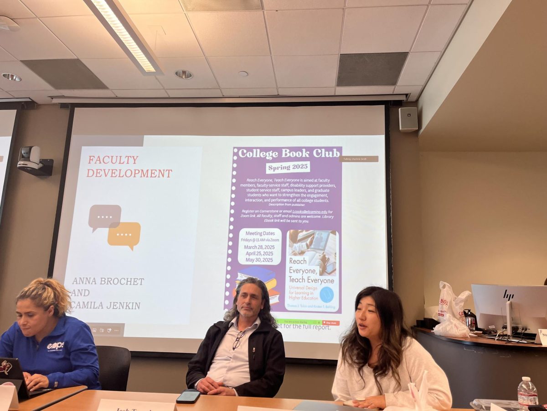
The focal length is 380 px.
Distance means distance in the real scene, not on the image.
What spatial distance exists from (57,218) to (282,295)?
2.28m

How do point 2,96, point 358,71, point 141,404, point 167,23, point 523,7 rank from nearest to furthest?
point 141,404 → point 523,7 → point 167,23 → point 358,71 → point 2,96

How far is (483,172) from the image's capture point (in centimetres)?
389

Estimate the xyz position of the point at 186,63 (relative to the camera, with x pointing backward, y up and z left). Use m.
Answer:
(-3.22, 1.20, 0.73)

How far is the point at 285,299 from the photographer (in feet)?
11.0

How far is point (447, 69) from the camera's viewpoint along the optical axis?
113 inches

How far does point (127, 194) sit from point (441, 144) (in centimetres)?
311

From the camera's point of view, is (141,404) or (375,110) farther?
(375,110)

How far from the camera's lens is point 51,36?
115 inches

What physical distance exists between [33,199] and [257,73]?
8.51 ft

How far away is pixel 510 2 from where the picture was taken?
1913 mm

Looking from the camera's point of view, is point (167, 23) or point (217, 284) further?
point (217, 284)

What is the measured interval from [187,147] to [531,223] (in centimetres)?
349

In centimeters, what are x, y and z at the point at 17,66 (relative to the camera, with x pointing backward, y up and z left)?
(-335, 122, 225)

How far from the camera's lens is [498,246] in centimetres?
377

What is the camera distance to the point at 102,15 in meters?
2.11

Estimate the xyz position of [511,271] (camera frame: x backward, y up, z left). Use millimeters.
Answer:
(-3721, -648, -2324)

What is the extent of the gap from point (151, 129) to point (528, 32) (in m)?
3.13

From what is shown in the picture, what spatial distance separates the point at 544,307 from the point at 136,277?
319 centimetres

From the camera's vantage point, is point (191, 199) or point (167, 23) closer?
point (167, 23)

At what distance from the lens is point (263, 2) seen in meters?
2.51

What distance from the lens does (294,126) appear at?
3670 mm

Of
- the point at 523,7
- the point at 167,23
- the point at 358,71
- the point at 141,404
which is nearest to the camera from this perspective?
the point at 141,404
